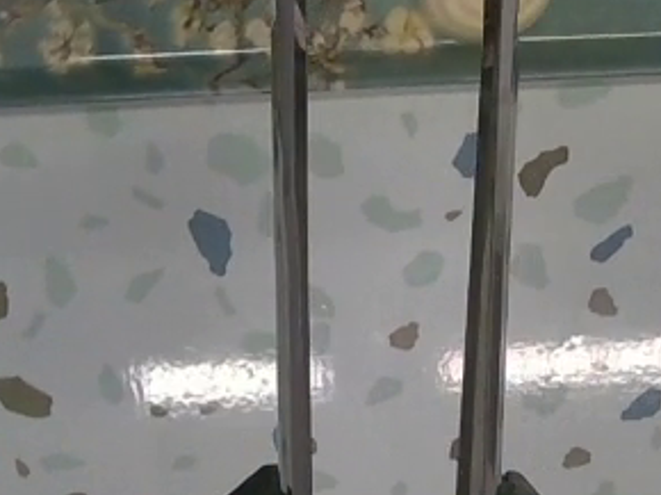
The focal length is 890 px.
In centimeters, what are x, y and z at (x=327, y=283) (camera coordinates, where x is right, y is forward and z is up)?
(0.0, 29.4, -1.2)

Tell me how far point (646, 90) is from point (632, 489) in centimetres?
13.6

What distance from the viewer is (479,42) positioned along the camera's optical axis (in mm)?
270

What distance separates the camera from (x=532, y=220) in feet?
0.938

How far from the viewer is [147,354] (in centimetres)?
30.3

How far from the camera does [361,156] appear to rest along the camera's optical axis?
11.30 inches

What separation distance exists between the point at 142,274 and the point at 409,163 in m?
0.094

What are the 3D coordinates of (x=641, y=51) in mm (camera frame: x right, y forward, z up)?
(96, 270, 60)

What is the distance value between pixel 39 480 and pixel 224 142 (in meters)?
0.133

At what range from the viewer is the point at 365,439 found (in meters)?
0.302

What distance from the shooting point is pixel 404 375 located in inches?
11.70

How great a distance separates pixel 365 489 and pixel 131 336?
0.095 meters

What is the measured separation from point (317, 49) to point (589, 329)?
12.5cm

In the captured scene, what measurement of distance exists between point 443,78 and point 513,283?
0.072m

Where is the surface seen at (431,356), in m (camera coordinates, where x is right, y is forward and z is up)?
(0.034, 0.295, -0.037)

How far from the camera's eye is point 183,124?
0.951 feet

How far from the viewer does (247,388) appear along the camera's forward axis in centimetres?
30.2

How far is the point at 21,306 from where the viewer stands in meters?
0.303
